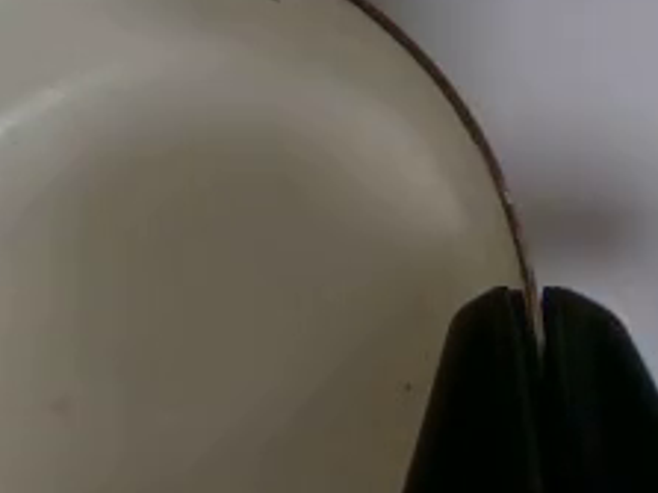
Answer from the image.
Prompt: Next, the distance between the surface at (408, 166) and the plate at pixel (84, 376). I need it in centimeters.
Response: Roughly 7.0 cm.

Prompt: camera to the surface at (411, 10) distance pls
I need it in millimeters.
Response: That's 196 mm.

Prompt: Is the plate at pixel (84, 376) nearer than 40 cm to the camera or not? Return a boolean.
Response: true

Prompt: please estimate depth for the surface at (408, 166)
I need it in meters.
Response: 0.154 m, roughly.

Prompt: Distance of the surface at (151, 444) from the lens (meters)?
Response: That's 0.172 m.

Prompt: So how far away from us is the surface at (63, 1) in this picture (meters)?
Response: About 0.169 m.

